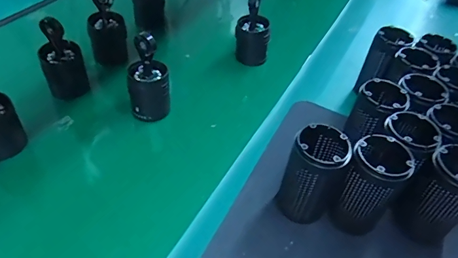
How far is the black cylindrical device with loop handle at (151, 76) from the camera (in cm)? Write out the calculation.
Edges: (145, 31), (150, 122)
True size ~ 12.1 cm
Size in pixels = sqrt((150 - 145)**2 + (122 - 31)**2) = 91 px
Focal length ~ 370 px
Depth = focal length * true size / size in pixels = 370 * 12.1 / 91 = 49.2 cm
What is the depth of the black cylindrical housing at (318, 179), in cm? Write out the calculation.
Edges: (331, 125), (299, 223)
True size ~ 10.6 cm
Size in pixels = sqrt((331 - 299)**2 + (223 - 125)**2) = 103 px
Depth = focal length * true size / size in pixels = 370 * 10.6 / 103 = 38.1 cm
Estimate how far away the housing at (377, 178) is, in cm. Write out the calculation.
Edges: (392, 136), (355, 235)
True size ~ 10.6 cm
Size in pixels = sqrt((392 - 355)**2 + (235 - 136)**2) = 106 px
Depth = focal length * true size / size in pixels = 370 * 10.6 / 106 = 37.0 cm
